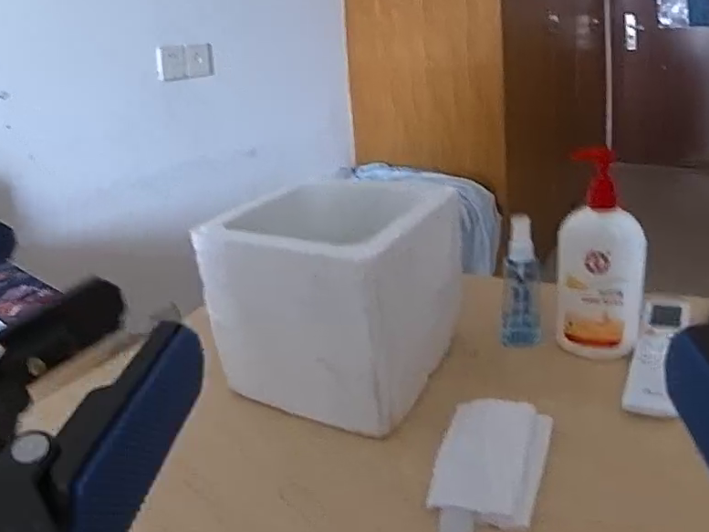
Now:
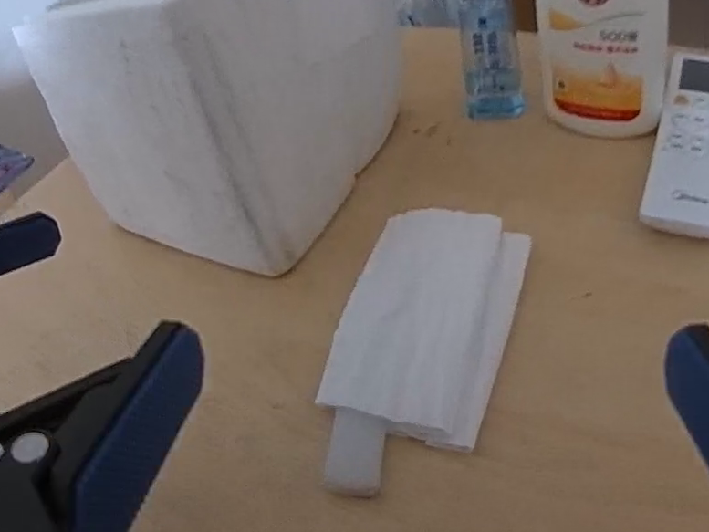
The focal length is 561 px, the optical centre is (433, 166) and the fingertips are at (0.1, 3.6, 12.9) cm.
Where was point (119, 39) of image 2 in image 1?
[311, 271]
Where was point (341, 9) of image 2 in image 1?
[437, 266]
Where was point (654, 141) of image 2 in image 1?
[630, 360]
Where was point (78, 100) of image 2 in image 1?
[245, 300]
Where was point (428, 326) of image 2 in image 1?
[496, 463]
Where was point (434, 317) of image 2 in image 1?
[499, 459]
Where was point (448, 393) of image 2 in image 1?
[513, 499]
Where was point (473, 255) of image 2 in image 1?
[518, 426]
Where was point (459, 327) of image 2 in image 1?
[515, 464]
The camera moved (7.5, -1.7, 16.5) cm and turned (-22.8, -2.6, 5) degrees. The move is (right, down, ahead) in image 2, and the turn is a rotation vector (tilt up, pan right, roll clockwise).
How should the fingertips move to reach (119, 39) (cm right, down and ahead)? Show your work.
Same point in image 1: (311, 271)
Lens distortion: too large to triangulate
Depth by eye ≈ 21.8 cm
Right of the camera ≈ -14.1 cm
Down from the camera ≈ -5.7 cm
Offset = (right, down, depth) - fingertips = (-14.1, -5.7, 21.8) - (0.1, 3.6, 12.9) = (-14.2, -9.3, 8.9) cm
If I closed now, would that point be between the fingertips? no
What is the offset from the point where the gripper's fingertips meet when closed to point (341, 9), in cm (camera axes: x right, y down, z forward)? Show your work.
Same point in image 1: (437, 266)
Lens distortion: small
With the camera's turn undone = (437, 266) rotated by (22.8, 2.6, -5) degrees = (462, 38)
Parallax in x = 462 - 341 = 121 px
Pixels from centre = 462 - 433 = 29 px
Depth = (focal length × move right - pixels from centre × move ahead) / parallax = (561 × 7.5 - 29 × 16.5) / 121 = (4207.5 - 478.5) / 121 = 3729 / 121 = 30.8 cm
Right of the camera ≈ -5.2 cm
Down from the camera ≈ -9.0 cm
Offset = (right, down, depth) - fingertips = (-5.2, -9.0, 30.8) - (0.1, 3.6, 12.9) = (-5.3, -12.6, 17.9) cm
If I closed now, would that point be between the fingertips? no
